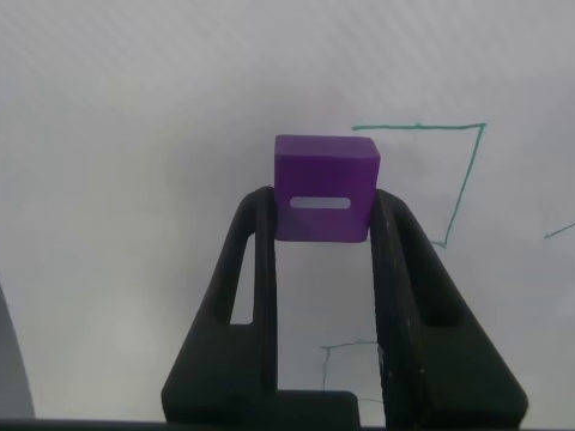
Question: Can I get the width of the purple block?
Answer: 3.0 centimetres.

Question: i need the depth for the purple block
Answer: 11.0 centimetres.

